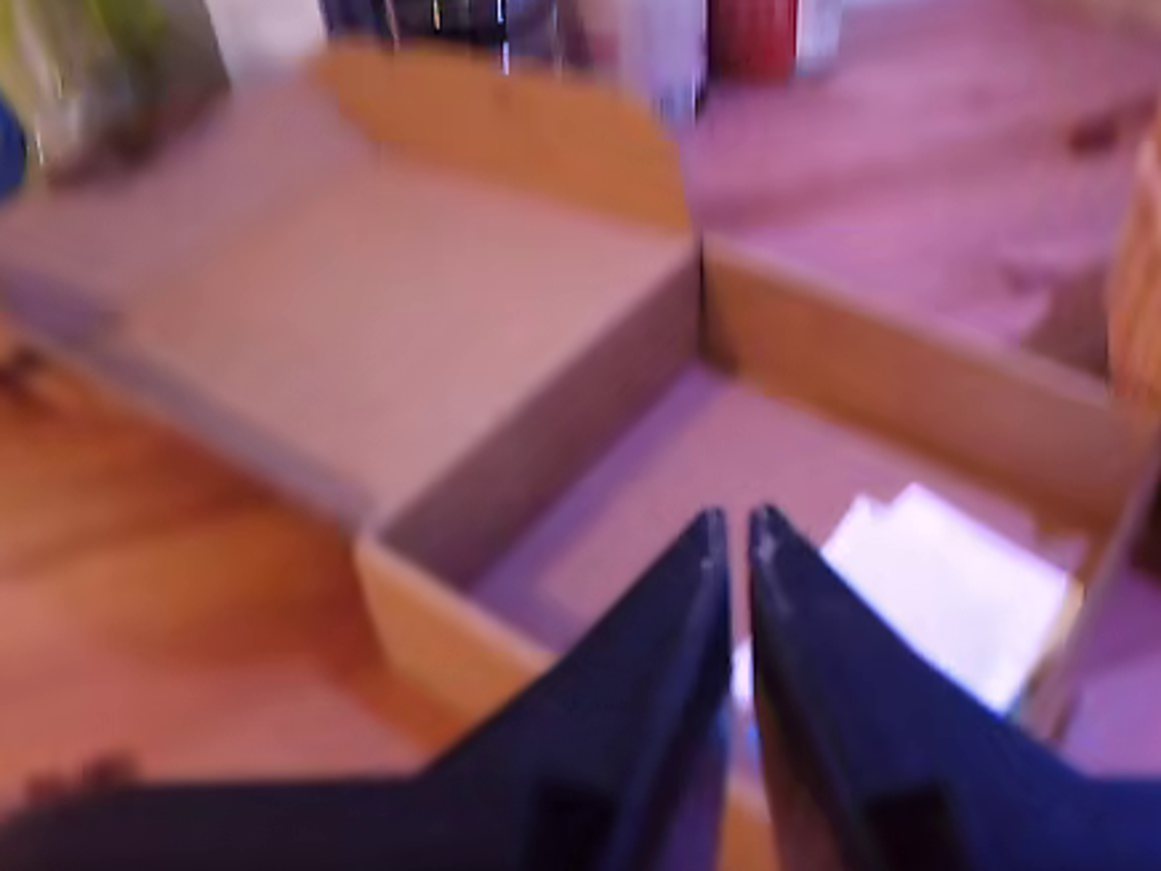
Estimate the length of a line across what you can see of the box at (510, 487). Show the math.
True size ≈ 21.4 cm
Opposite edges: (401, 669), (683, 202)
Apparent size = √((683 - 401)² + (669 - 202)²) = 546 px
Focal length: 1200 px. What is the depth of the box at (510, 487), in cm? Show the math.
Depth = focal length · true size / apparent size = 1200 · 21.4 / 546 = 47.0 cm
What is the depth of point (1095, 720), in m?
0.401
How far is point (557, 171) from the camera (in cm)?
54.1
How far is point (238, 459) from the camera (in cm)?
42.0
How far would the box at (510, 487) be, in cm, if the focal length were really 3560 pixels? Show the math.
Depth = focal length · true size / apparent size = 3560 · 21.4 / 546 = 139.5 cm
